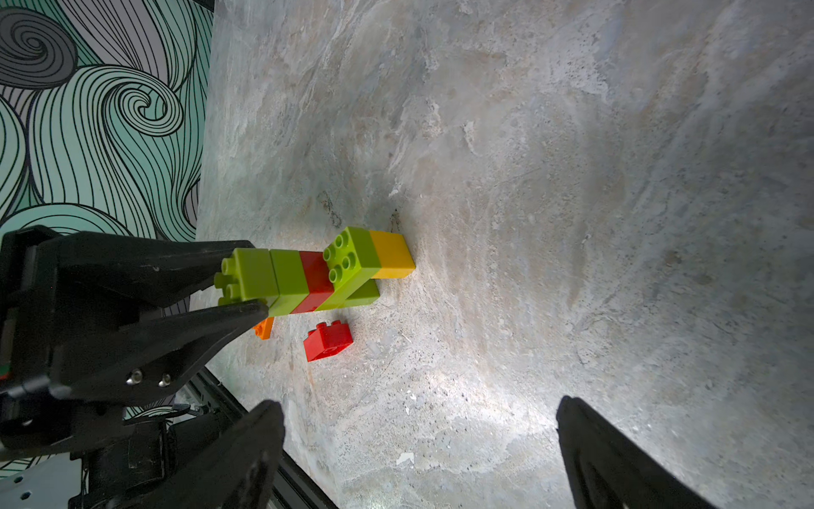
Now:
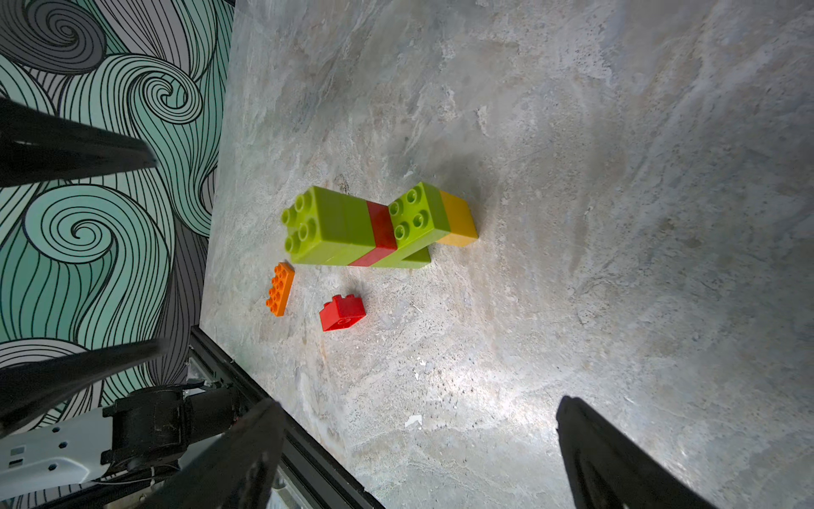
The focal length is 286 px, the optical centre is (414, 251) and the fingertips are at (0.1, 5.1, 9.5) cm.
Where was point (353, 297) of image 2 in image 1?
[339, 323]
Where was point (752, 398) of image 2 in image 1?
[776, 458]
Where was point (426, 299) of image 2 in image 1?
[415, 328]
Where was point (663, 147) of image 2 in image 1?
[667, 171]
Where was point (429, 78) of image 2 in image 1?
[412, 91]
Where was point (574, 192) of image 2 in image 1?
[570, 218]
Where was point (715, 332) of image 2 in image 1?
[731, 381]
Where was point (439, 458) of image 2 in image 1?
[432, 501]
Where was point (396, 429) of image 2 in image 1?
[387, 467]
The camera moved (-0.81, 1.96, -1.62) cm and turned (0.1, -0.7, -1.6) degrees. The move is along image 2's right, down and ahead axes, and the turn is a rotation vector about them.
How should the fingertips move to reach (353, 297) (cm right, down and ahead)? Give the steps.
In image 1: (339, 323)
Lens distortion: small
Corrected for the turn = (339, 323) rotated by (-0.1, 0.7, 1.6) degrees = (341, 321)
Parallax in y = 321 - 297 = 24 px
Pixels from centre = 321 - 251 = 70 px
Depth = (focal length * move down - pixels from centre * move ahead) / parallax = (286 * 1.96 - 70 * (-1.62)) / 24 = (560.56 - (-113.4)) / 24 = 673.96 / 24 = 28.1 cm
Right of the camera ~ -6.0 cm
Down from the camera ~ 4.2 cm
From the fingertips = (right, down, depth) - fingertips = (-6.0, 4.2, 28.1) - (0.1, 5.1, 9.5) = (-6.1, -0.9, 18.6) cm
Would the fingertips close on that exact spot? no
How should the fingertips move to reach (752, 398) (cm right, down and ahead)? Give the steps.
In image 1: (776, 458)
Lens distortion: small
Corrected for the turn = (776, 458) rotated by (-0.1, 0.7, 1.6) degrees = (780, 472)
Parallax in y = 472 - 398 = 74 px
Pixels from centre = 472 - 251 = 221 px
Depth = (focal length * move down - pixels from centre * move ahead) / parallax = (286 * 1.96 - 221 * (-1.62)) / 74 = (560.56 - (-358.02)) / 74 = 918.58 / 74 = 12.4 cm
Right of the camera ~ 14.7 cm
Down from the camera ~ 6.0 cm
From the fingertips = (right, down, depth) - fingertips = (14.7, 6.0, 12.4) - (0.1, 5.1, 9.5) = (14.6, 0.9, 2.9) cm
Would the fingertips close on that exact spot? no
